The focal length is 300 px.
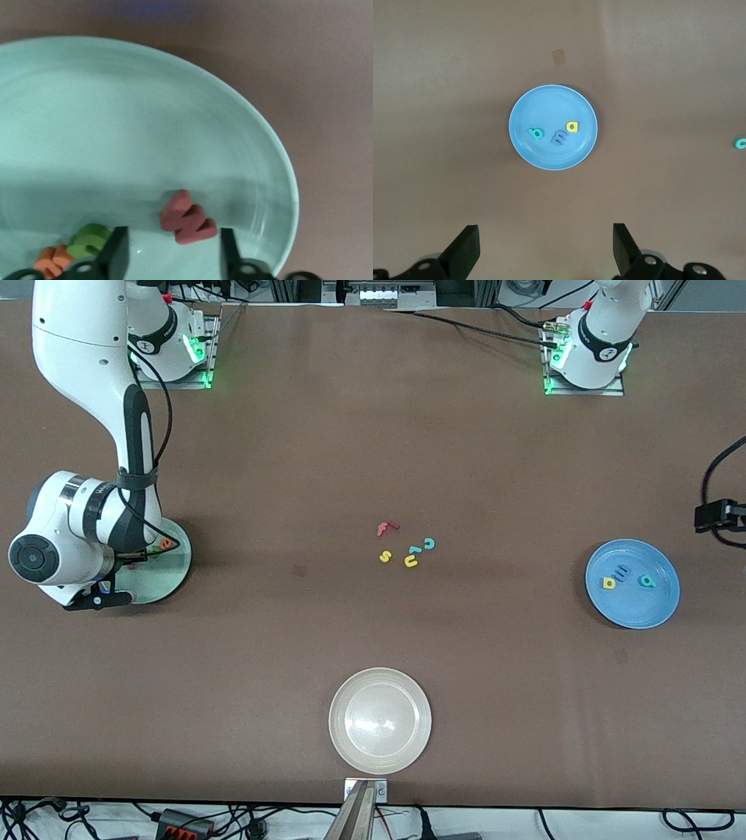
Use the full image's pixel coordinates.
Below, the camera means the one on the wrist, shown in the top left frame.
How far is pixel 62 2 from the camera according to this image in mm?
124

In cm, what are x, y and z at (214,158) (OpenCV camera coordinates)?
(1.5, 1.0, 15.6)

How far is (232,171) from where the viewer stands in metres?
0.16

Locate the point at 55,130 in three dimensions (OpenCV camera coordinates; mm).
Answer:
(-64, -5, 146)

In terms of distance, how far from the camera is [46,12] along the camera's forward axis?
125mm

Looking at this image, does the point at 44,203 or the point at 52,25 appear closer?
the point at 52,25

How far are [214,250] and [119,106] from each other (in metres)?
0.11

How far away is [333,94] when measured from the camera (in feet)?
0.49

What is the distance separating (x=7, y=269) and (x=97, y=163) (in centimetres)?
9.2

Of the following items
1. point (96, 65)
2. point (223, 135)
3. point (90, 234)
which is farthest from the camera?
point (90, 234)

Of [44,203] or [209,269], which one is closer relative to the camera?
[44,203]

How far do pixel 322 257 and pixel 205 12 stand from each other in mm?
180

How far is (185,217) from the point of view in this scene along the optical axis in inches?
6.54

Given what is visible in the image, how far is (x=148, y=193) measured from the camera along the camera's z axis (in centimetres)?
16.6

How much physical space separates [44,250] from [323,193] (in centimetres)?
17.2

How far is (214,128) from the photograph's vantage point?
0.15 metres

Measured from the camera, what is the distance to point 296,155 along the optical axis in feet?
0.54
